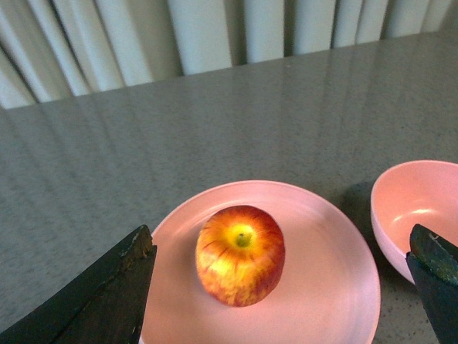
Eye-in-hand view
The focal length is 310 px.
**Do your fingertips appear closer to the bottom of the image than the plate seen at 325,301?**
no

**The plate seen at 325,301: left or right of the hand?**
right

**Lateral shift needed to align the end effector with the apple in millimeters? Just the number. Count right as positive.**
-13

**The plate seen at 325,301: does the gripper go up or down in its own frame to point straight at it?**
down

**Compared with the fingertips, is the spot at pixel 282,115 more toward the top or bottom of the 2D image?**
top

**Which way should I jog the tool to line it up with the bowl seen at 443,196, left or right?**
right

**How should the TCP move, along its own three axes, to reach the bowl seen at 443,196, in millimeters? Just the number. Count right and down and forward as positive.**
185, 109, 167

